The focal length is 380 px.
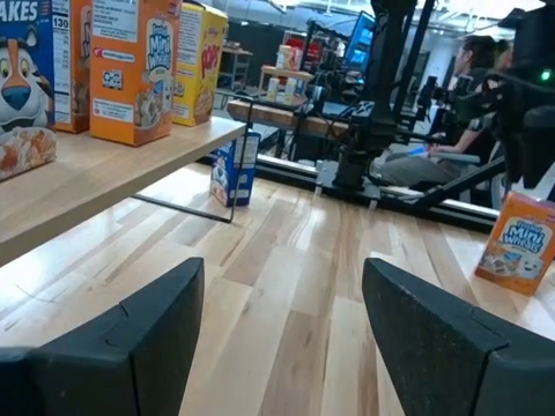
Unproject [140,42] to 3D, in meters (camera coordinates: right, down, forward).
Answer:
(-0.102, -0.124, 0.273)

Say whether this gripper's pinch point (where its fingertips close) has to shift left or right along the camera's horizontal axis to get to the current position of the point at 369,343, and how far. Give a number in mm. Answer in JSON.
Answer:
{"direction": "right", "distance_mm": 85}

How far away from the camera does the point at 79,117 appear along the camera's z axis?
30.0cm

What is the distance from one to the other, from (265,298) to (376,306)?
0.310 m

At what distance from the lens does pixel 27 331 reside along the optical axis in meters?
0.289

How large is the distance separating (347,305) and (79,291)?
10.95 inches

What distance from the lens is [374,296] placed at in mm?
100

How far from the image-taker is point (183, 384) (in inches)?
3.32

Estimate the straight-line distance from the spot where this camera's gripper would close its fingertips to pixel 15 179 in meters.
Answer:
0.180

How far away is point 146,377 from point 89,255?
15.38 inches

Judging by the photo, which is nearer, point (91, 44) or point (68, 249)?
point (91, 44)

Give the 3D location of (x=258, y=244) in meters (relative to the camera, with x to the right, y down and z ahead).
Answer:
(-0.027, 0.050, 0.510)

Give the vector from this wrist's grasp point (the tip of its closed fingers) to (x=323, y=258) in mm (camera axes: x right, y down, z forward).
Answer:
(57, 48, 399)

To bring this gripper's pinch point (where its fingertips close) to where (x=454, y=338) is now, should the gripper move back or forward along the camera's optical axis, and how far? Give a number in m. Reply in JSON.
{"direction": "back", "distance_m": 0.042}

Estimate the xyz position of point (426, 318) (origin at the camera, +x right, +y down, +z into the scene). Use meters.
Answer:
(0.030, 0.022, 0.077)

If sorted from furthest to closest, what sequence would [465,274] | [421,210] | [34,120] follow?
1. [421,210]
2. [465,274]
3. [34,120]

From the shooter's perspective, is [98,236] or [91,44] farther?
[98,236]

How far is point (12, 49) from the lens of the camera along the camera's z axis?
0.602ft

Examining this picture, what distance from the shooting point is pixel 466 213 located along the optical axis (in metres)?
0.752

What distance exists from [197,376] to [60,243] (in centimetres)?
24.6

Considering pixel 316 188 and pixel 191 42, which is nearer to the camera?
pixel 191 42

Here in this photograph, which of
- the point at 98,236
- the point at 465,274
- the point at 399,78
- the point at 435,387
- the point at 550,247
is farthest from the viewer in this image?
the point at 399,78

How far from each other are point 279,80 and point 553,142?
1941 mm

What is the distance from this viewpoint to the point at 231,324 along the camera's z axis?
13.80 inches

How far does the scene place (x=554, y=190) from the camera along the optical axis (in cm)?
68.3

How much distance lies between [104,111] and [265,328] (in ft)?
0.785

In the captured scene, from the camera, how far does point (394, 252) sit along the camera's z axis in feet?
1.882
